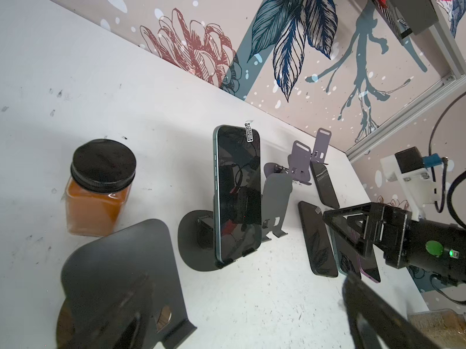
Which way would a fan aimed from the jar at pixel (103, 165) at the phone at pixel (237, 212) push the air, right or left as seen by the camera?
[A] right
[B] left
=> [A] right
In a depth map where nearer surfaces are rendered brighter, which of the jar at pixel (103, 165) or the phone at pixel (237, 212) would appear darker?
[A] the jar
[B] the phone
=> [B] the phone
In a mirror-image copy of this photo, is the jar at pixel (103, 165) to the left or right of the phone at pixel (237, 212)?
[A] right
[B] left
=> [A] right
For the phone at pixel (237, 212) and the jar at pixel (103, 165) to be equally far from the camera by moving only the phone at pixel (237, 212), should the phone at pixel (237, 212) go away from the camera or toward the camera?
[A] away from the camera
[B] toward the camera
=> [B] toward the camera
